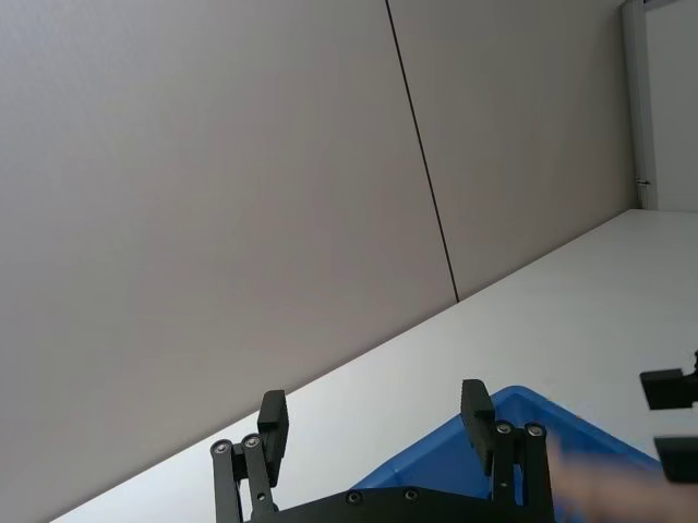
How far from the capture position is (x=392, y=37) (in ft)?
1.802

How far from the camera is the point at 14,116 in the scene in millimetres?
394

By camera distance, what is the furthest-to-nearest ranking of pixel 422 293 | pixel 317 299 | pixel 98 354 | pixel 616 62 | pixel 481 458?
pixel 616 62
pixel 422 293
pixel 317 299
pixel 98 354
pixel 481 458

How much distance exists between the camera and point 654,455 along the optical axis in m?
0.334

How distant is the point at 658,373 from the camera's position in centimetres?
22.7

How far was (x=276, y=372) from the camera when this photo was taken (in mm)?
550

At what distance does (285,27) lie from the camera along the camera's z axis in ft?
1.608

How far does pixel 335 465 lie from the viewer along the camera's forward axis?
1.370ft

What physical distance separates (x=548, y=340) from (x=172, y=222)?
452 mm

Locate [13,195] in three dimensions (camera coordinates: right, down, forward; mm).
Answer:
(-319, -56, 402)

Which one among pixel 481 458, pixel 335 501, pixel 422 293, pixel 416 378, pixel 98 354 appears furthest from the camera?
pixel 422 293

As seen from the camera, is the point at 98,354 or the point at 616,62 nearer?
the point at 98,354

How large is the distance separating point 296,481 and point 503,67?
1.993 feet

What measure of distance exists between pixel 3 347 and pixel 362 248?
1.320ft

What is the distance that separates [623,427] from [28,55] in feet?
2.059

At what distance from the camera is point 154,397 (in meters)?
0.485

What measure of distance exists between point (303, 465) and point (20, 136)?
0.417m

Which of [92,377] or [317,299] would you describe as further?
[317,299]

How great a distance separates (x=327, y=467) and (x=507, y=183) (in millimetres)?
488

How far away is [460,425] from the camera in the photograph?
1.064 ft

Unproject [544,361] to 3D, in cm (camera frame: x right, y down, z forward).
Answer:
(21.5, 11.8, 47.5)

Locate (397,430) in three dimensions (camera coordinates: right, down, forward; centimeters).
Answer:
(4.8, 18.0, 43.9)
